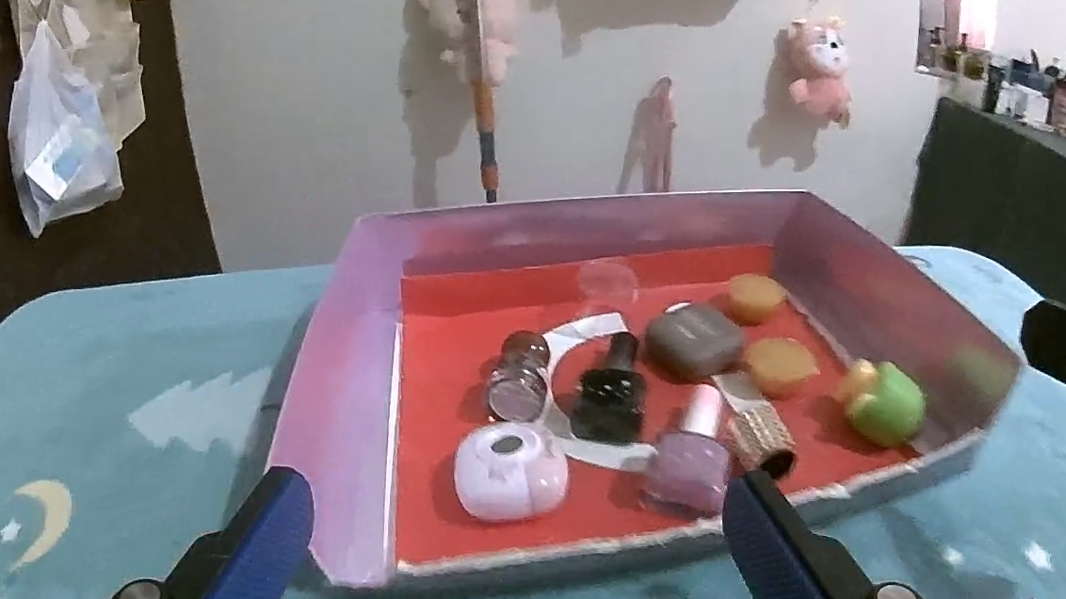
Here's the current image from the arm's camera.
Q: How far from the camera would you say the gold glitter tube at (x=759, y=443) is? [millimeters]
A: I'd estimate 234 mm.
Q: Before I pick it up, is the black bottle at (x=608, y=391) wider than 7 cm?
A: nope
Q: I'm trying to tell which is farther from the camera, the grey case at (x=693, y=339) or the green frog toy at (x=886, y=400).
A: The grey case is the more distant one.
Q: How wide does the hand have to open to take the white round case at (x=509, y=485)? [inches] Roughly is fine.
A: roughly 2 in
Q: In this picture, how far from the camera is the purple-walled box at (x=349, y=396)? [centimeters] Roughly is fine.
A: 26 cm from the camera.
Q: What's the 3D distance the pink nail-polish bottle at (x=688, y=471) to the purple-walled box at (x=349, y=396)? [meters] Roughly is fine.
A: My estimate is 0.15 m.
